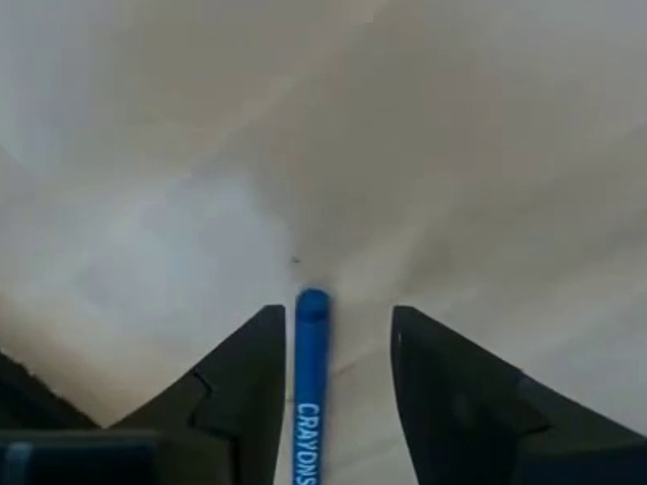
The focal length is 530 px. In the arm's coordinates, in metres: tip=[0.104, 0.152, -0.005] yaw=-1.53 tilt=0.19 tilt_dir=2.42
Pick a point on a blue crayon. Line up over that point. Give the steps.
Blue crayon: pixel (307, 407)
Where the gripper would land: (350, 302)
Gap right in the image ~ -0.009 m
Gap up in the image ~ -0.031 m
Image right, in the arm's axes = (cos(yaw), sin(yaw)) = (cos(-1.53), sin(-1.53)) = (0.041, -0.999)
Image up, in the arm's axes = (-sin(yaw), cos(yaw)) = (0.999, 0.041)
Move = gap right * image right + gap up * image up = -0.009 * (0.041, -0.999) + (-0.031) * (0.999, 0.041) = (-0.031, 0.008) m
New position = tip + move = (0.104, 0.152) + (-0.031, 0.008) = (0.073, 0.160) m
Distance to move = sqrt((-0.031)**2 + 0.008**2) = 0.032 m
Lined up already (within 0.02 m)? 0.032 >= 0.02, so no
